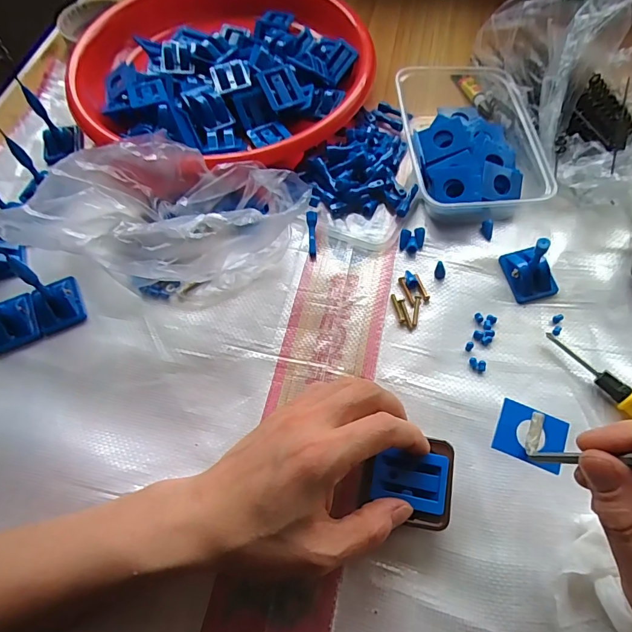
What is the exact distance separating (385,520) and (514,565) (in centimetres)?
9.4

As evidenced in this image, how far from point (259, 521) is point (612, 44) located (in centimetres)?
54.9

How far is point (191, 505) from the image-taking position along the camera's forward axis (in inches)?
8.52

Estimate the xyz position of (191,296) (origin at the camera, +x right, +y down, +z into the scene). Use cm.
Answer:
(-10.1, -1.4, 35.6)

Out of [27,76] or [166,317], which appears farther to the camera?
[27,76]

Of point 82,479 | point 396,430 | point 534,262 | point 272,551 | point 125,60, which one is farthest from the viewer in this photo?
point 125,60

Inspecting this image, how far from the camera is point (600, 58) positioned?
0.438m

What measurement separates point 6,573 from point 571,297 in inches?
15.72

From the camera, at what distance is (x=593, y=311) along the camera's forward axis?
32.2 centimetres

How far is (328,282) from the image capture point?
1.168 ft

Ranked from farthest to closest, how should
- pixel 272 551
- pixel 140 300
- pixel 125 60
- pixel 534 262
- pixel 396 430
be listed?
pixel 125 60 > pixel 140 300 > pixel 534 262 > pixel 396 430 > pixel 272 551

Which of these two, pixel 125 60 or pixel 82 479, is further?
pixel 125 60

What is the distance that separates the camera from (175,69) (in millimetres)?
477

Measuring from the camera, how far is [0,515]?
0.277 metres

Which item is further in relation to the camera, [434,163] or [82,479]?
[434,163]

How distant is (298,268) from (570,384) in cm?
23.2

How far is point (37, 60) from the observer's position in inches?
20.97

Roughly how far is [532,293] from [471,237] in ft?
0.242

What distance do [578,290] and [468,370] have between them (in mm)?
119

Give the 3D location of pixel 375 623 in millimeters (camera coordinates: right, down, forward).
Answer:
(34, 179, 230)

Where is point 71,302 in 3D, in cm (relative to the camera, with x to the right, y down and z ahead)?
(-19.3, -0.9, 35.1)

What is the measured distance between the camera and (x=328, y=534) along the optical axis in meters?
0.210

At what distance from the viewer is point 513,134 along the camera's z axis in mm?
398
